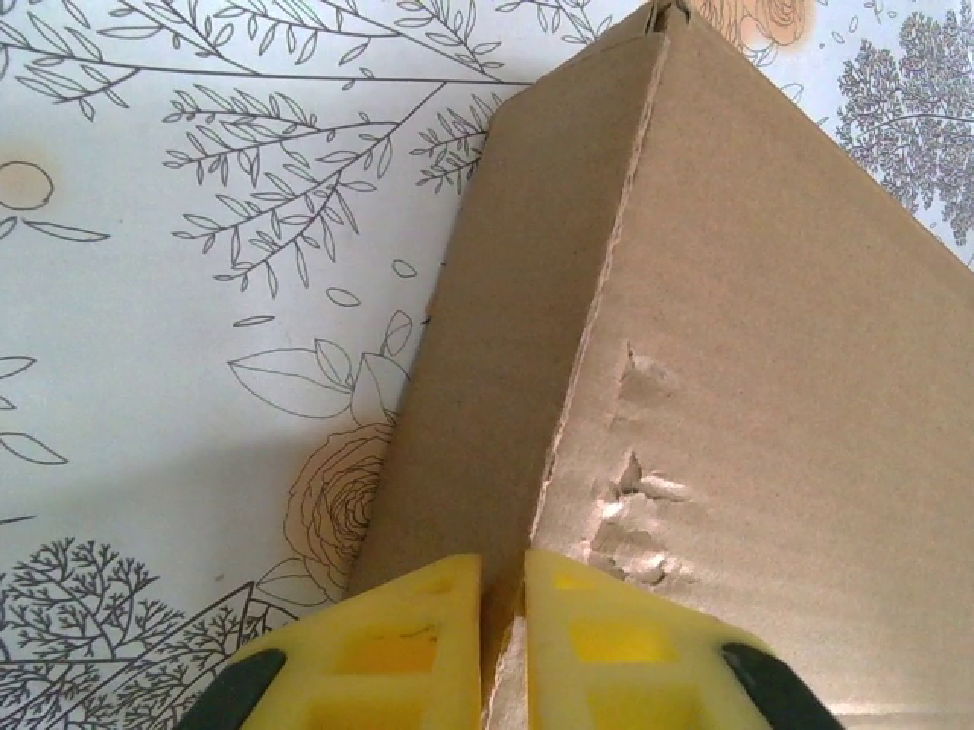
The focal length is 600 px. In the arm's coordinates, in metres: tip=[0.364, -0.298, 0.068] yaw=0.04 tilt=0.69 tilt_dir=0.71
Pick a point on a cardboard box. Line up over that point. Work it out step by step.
Cardboard box: at (694, 380)
Going straight down, the gripper lands at: (503, 582)
Gap right in the picture ≈ 0.038 m
Gap up in the picture ≈ 0.029 m
Picture right, in the arm's axes = (cos(yaw), sin(yaw)) = (cos(0.04), sin(0.04)) = (0.999, 0.040)
Picture up, in the arm's axes = (-sin(yaw), cos(yaw)) = (-0.040, 0.999)
Move = gap right · picture right + gap up · picture up = 0.038 · (0.999, 0.040) + 0.029 · (-0.040, 0.999) = (0.037, 0.030) m
Target = tip + move = (0.364, -0.298) + (0.037, 0.030) = (0.401, -0.268) m
Distance to move = √(0.037² + 0.030²) = 0.048 m
Lined up before moving (within 0.02 m)? 0.048 ≥ 0.02, so no
